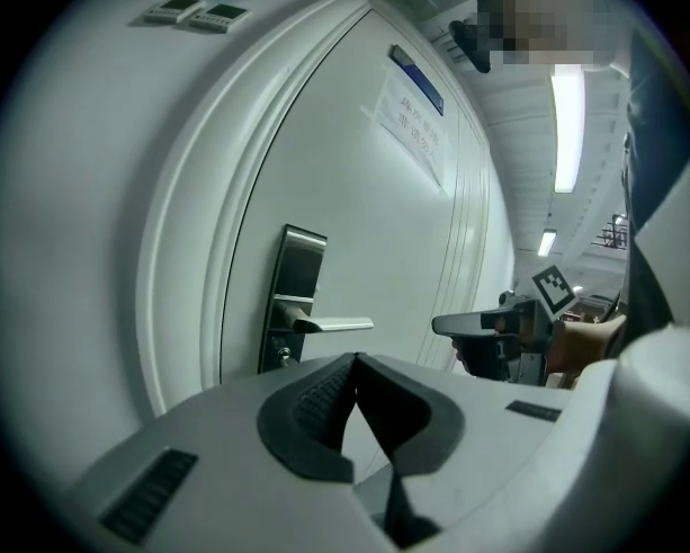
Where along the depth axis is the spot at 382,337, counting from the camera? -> 40.1 cm
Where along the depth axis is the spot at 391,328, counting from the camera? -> 41.5 cm
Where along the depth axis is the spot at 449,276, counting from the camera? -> 57.5 cm
